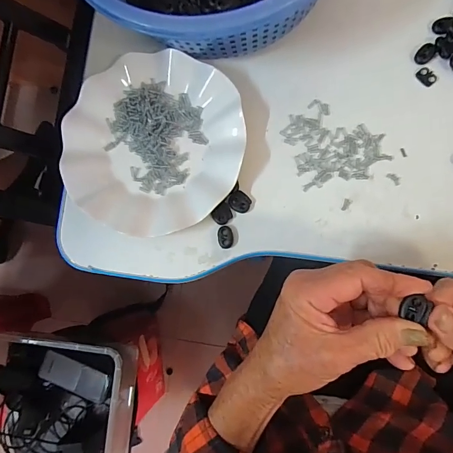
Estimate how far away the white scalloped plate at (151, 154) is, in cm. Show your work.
Edge pixels: (62, 142), (246, 142)
Real span: about 18.4 cm
Apparent span = 246 - 62 = 184 px
Focal length: about 370 px
Depth = focal length * real span / apparent span = 370 * 18.4 / 184 = 37.0 cm
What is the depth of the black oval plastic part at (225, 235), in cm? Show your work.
Edge pixels: (225, 225), (225, 249)
Real span: about 2.3 cm
Apparent span = 249 - 225 = 24 px
Depth = focal length * real span / apparent span = 370 * 2.3 / 24 = 35.5 cm
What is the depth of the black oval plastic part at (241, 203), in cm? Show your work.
Edge pixels: (230, 195), (249, 209)
Real span: about 2.4 cm
Apparent span = sqrt((249 - 230)^2 + (209 - 195)^2) = 24 px
Depth = focal length * real span / apparent span = 370 * 2.4 / 24 = 37.0 cm
